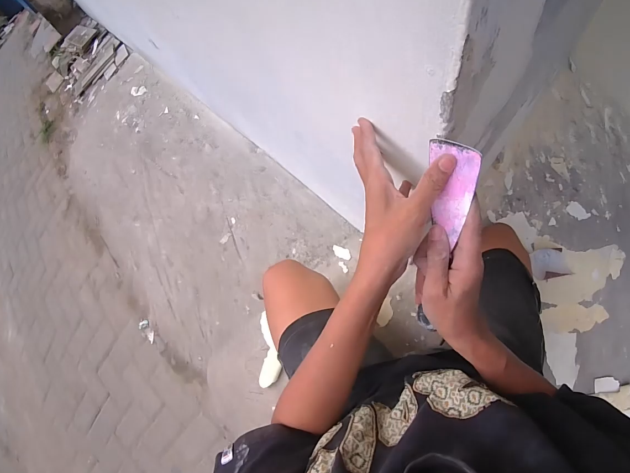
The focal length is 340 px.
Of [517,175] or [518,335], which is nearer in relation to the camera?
[518,335]

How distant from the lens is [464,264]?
0.897 feet

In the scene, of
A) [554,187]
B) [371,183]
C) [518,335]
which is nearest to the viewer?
[371,183]

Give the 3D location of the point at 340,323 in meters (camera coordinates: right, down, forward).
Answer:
(0.023, 0.079, 0.300)

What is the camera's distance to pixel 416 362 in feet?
1.48

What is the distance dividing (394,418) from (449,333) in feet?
0.34

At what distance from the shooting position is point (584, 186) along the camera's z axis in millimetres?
686

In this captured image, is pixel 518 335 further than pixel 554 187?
No

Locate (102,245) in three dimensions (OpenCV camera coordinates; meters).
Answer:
(-0.839, 0.012, 1.149)

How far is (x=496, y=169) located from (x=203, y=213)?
0.84 meters

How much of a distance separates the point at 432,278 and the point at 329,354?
0.390 feet

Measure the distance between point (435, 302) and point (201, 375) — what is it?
2.820ft

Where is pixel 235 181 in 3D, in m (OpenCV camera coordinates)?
(-0.243, -0.169, 1.012)

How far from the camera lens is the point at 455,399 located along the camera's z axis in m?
0.27

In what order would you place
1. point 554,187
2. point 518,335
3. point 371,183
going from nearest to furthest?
point 371,183 < point 518,335 < point 554,187

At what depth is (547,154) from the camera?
2.390ft

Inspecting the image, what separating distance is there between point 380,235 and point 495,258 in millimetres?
426

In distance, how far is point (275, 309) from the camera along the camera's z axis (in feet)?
2.04

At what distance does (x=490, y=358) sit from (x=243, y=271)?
2.492ft

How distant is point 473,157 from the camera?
23.8 cm

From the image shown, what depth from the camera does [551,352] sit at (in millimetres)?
637

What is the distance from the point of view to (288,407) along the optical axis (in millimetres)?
322
